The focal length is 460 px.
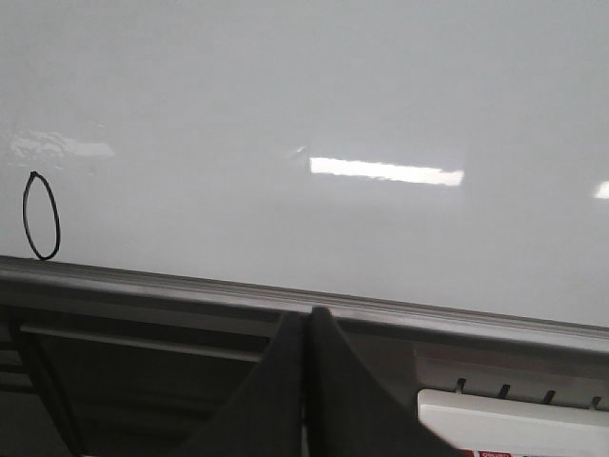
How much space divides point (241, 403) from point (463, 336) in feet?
0.99

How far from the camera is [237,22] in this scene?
33.8 cm

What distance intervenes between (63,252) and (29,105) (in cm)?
12.0

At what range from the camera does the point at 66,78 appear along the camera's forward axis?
36.7cm

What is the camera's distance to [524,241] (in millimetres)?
330

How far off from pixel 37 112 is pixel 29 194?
0.07 meters

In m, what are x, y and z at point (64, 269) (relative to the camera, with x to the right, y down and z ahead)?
(-0.197, 0.042, 0.380)

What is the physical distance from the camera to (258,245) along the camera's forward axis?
35.8 cm

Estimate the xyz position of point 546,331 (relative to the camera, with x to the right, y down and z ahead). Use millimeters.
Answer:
(171, 81, 338)

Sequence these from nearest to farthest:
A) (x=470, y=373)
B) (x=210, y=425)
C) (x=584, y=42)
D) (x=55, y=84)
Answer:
(x=210, y=425)
(x=584, y=42)
(x=55, y=84)
(x=470, y=373)

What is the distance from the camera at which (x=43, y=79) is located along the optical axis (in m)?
0.37

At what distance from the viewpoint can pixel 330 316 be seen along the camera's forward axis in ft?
0.35

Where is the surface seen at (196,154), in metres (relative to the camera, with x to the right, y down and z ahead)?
(-0.085, -0.049, 0.356)

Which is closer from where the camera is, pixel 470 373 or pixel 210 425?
pixel 210 425

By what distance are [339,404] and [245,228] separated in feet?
0.95

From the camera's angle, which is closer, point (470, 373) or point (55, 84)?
point (55, 84)

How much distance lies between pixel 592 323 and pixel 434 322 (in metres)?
0.11

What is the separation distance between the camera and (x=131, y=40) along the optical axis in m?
0.35

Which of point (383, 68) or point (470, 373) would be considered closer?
point (383, 68)

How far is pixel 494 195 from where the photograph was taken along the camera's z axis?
328 millimetres

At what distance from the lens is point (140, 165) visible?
36.4cm

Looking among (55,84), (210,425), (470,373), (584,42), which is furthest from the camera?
(470,373)
